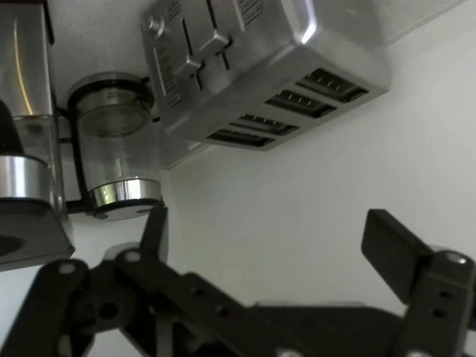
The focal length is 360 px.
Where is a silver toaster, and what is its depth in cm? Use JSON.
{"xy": [259, 74], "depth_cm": 43.4}
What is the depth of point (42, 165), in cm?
24.7
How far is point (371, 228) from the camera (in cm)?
15.3
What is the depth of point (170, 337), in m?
0.098
